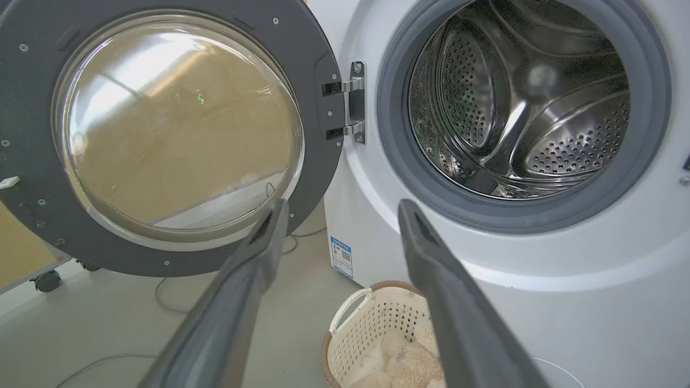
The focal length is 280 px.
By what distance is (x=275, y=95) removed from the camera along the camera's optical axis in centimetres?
36.6

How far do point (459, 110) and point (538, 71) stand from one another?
0.20 m

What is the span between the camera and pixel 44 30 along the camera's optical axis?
0.841ft

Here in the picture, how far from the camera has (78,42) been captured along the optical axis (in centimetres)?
27.4

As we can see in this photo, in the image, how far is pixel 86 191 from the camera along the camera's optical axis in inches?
12.62

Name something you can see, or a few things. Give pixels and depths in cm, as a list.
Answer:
- door [316, 41]: 39.4 cm

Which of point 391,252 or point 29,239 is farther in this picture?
point 29,239

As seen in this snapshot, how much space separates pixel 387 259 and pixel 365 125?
283 millimetres

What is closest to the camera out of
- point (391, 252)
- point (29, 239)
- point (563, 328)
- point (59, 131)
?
point (59, 131)

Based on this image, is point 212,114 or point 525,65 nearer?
point 212,114

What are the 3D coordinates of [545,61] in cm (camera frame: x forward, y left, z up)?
(59.0, -43.3, 28.7)

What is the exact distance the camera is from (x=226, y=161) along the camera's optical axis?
37.3 centimetres

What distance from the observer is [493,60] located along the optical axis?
2.148ft

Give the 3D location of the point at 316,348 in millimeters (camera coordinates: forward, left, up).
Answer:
(612, 64, -345)

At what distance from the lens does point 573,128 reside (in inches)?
23.88

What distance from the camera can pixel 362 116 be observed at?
0.50m

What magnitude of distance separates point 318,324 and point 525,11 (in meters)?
0.82

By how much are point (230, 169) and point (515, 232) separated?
1.358 ft
